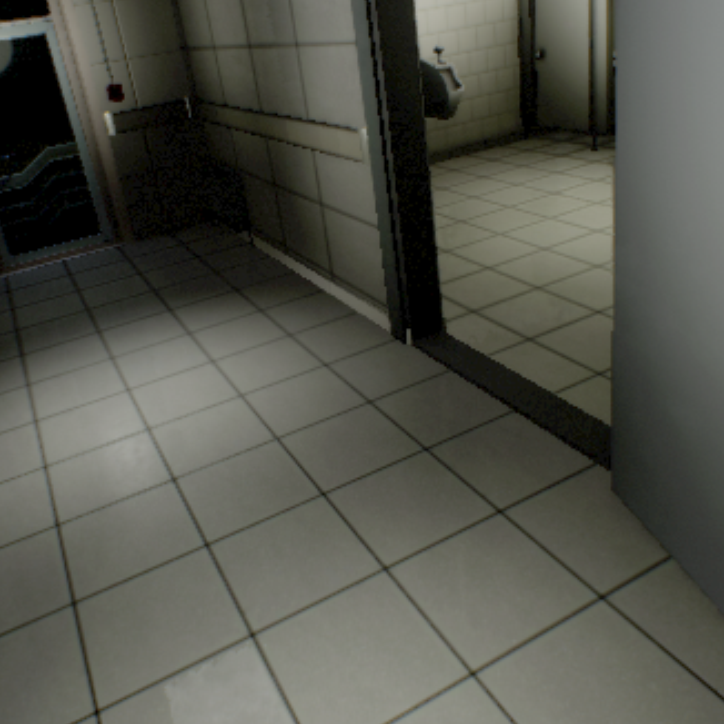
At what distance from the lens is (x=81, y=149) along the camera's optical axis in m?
6.22

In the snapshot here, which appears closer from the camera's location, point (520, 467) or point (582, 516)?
point (582, 516)

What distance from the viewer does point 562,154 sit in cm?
747

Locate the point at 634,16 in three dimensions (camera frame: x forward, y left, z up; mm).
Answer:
(1882, -736, 941)

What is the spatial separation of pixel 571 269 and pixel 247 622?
3.23 m

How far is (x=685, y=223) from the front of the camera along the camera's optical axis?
6.23 feet

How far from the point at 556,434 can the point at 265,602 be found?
55.4 inches

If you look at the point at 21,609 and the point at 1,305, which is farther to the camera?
the point at 1,305

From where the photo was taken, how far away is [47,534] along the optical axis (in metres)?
2.94

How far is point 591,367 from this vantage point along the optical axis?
358cm

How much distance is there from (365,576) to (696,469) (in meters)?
1.12

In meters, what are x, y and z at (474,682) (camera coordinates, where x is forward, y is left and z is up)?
(2.13, -0.32, -0.91)

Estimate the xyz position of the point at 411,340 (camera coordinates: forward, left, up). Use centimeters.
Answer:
(400, -28, 13)

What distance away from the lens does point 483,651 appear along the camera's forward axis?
2.22 metres

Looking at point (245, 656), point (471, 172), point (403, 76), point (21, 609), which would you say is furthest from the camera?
point (471, 172)

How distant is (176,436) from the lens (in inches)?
137

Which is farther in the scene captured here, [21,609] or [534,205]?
[534,205]

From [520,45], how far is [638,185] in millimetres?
6547

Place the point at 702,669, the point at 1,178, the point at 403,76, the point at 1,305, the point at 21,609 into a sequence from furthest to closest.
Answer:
the point at 1,178, the point at 1,305, the point at 403,76, the point at 21,609, the point at 702,669

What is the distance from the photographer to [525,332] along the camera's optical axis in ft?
13.1

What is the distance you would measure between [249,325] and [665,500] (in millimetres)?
2851

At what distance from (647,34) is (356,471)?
1.96 meters

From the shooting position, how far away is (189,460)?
3285mm
